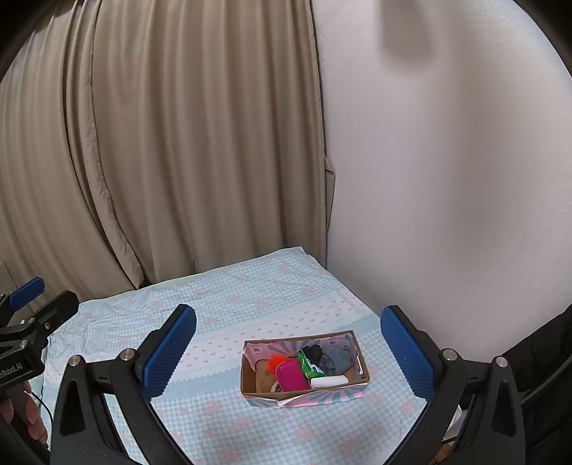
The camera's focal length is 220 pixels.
Which one's further back, the small cardboard box or point (177, 85)?
Answer: point (177, 85)
Where in the image do you see the green packet, and how far from the camera (in mm)?
Answer: (308, 366), 552 millimetres
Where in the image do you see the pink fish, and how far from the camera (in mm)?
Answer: no pink fish in this image
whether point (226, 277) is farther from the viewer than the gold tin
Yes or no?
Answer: not in view
